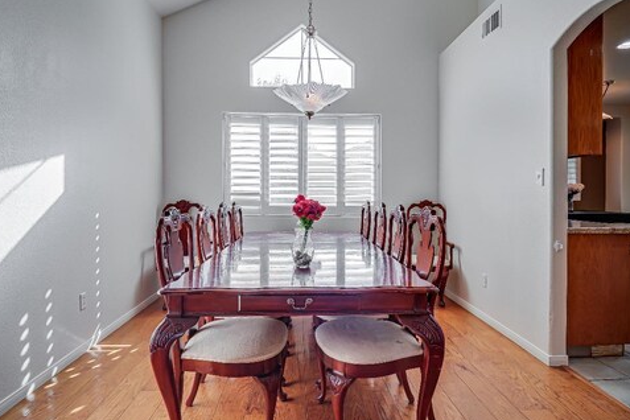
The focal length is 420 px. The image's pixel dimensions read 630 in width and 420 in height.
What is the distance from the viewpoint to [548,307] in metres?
2.81

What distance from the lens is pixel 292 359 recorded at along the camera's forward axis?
2.95 m

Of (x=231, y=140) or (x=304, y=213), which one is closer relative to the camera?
(x=304, y=213)

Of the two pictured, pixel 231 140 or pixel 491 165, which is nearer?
pixel 491 165

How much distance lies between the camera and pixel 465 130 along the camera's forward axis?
4167mm

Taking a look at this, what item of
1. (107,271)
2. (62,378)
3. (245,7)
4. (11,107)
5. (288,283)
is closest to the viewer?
(288,283)

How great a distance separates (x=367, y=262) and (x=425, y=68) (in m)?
3.34

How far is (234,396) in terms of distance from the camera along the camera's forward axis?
243cm

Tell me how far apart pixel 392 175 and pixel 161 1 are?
3.20 metres

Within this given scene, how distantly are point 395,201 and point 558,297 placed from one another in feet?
7.77

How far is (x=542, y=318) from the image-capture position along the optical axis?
2894mm

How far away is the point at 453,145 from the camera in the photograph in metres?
4.49

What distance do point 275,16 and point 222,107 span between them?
49.0 inches

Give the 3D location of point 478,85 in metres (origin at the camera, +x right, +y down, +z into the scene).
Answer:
(1.54, -1.18, 3.84)

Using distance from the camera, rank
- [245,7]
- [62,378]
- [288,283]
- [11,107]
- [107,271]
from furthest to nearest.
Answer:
1. [245,7]
2. [107,271]
3. [62,378]
4. [11,107]
5. [288,283]

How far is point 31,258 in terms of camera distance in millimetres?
2443

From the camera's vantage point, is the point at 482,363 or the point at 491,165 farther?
the point at 491,165

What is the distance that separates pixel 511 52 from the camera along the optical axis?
10.6 feet

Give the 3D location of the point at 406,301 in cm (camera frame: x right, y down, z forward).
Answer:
(40, 40, 185)

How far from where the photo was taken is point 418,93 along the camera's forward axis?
16.1 ft

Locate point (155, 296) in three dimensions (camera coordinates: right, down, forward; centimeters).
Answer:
(-174, 94, 461)

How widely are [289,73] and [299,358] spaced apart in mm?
3314

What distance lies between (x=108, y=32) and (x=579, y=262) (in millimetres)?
4039
